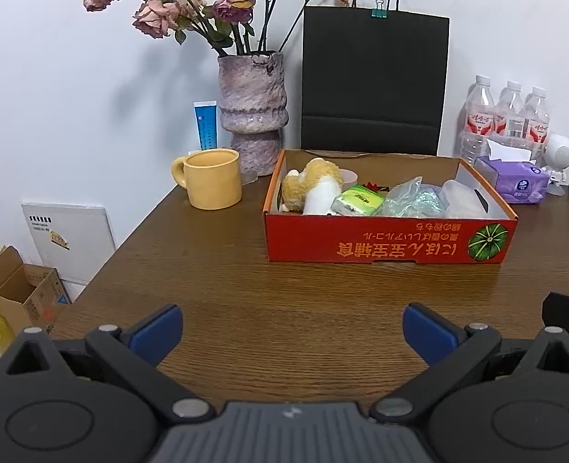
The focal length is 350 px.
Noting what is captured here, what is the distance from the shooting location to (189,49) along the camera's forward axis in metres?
0.670

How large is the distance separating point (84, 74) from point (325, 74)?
0.632m

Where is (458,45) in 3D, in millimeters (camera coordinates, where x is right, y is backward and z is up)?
(356, -573, 379)

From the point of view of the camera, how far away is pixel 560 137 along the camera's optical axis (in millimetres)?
576

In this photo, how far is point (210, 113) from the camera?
646mm

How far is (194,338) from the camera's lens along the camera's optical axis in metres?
0.334

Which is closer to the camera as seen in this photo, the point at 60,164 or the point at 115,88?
the point at 115,88

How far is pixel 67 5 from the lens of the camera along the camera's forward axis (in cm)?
62.9

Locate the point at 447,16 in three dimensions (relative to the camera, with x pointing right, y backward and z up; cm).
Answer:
(32.6, -54.6, 43.2)

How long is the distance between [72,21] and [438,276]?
3.223 feet

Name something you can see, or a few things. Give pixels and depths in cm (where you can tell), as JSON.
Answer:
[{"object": "white plastic container", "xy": [465, 200], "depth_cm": 46.0}, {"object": "red cardboard box", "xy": [390, 241], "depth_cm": 40.8}, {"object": "yellow mug", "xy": [211, 179], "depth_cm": 53.8}, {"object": "black paper bag", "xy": [374, 81], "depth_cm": 54.3}, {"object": "yellow plush toy", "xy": [313, 183], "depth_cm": 46.7}, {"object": "clear crumpled bag", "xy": [413, 197]}]

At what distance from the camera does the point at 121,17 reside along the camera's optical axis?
0.643 metres

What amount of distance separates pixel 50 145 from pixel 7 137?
9.06 inches

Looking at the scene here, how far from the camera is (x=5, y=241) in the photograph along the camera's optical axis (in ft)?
3.687

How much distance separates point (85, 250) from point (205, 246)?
2.578ft

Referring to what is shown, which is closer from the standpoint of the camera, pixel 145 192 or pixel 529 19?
pixel 529 19

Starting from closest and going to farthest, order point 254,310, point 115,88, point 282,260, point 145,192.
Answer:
point 254,310, point 282,260, point 115,88, point 145,192

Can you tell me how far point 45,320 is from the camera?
1.025 m
